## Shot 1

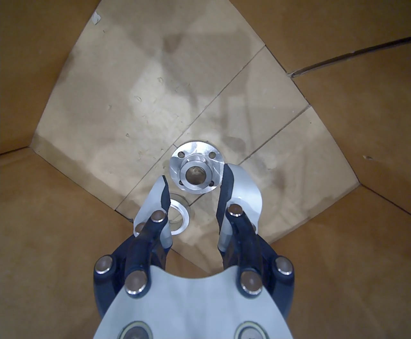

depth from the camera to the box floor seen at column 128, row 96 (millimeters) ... 137
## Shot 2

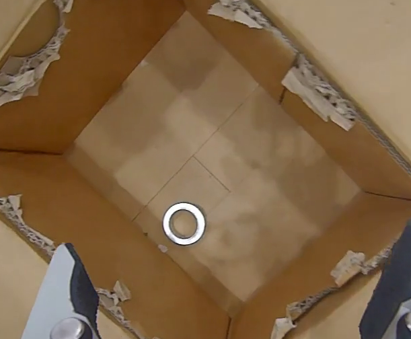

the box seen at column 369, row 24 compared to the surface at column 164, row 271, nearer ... box seen at column 369, row 24
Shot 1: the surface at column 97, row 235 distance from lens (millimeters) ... 158
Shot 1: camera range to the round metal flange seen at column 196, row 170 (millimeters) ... 160
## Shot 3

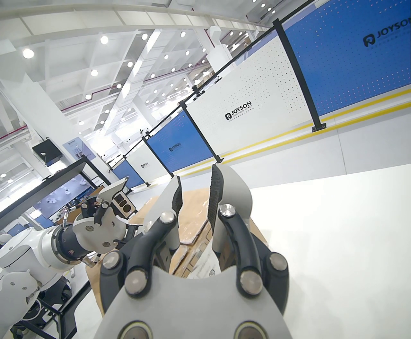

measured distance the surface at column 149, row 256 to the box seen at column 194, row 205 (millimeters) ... 215
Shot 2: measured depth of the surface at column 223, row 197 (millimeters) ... 393
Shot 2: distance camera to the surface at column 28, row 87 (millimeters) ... 296
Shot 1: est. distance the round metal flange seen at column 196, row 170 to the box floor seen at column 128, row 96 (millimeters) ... 93
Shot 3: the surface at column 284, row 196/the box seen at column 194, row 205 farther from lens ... surface at column 284, row 196
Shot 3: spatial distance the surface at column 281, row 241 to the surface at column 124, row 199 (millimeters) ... 339
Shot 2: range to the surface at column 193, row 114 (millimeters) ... 396
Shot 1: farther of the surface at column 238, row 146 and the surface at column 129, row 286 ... surface at column 238, row 146
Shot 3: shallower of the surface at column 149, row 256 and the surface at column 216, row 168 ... surface at column 149, row 256
